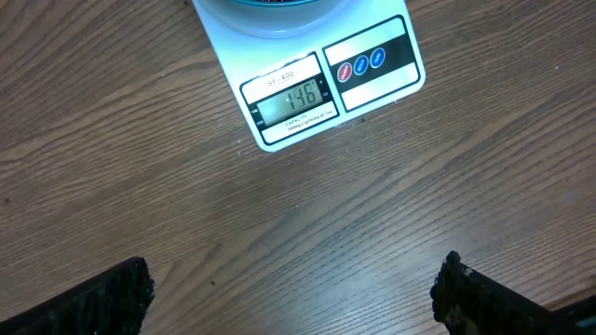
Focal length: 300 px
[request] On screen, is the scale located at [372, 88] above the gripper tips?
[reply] yes
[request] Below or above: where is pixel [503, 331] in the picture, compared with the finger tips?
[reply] below
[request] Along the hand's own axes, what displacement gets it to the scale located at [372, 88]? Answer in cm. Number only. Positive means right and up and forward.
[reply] [+6.2, +2.1, +18.6]
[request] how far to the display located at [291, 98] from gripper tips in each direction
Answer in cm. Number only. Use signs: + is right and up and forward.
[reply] [-0.6, +1.4, +18.1]
